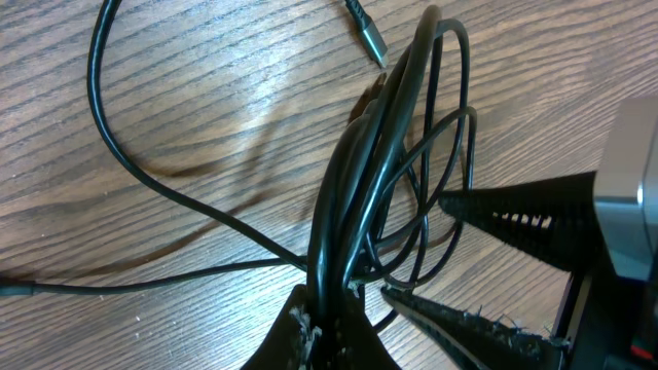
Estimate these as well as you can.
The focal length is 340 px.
> what is distance between the spot at x=168, y=207 and the spot at x=194, y=33
Use centimeters.
9.1
> what is distance between the spot at x=125, y=151 and the spot at x=545, y=346
Use centimeters.
19.9
> what is distance between the spot at x=139, y=202 and the spot at x=304, y=160
Use centimeters.
9.2
> Estimate how far from the lens the spot at x=168, y=207 is. Use centimeters.
18.1
> Guess how far the spot at x=125, y=151 is from the lens. Use centimeters.
16.7
> Find the depth of the spot at x=304, y=160. Use centimeters.
20.1
> The spot at x=551, y=257 — depth? Use centimeters.
17.9
> How much distance separates the camera from the spot at x=545, y=346? Use centimeters.
11.5
